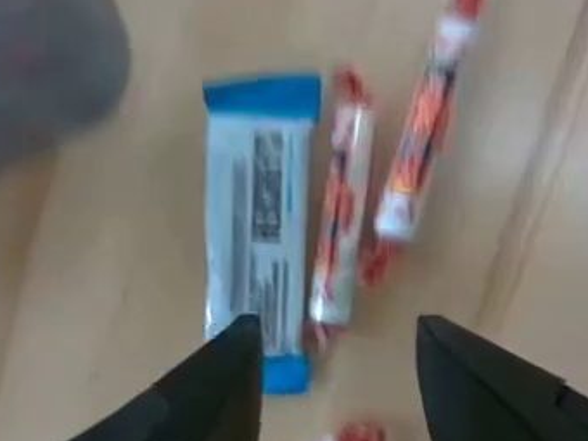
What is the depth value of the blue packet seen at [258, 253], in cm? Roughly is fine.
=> 16
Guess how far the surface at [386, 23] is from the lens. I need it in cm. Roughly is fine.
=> 16
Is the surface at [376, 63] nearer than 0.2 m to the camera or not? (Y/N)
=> Y
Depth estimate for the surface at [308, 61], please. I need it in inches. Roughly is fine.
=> 7
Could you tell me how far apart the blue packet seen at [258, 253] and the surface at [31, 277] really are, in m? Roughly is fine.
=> 0.08
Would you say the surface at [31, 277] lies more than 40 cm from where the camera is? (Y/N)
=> N
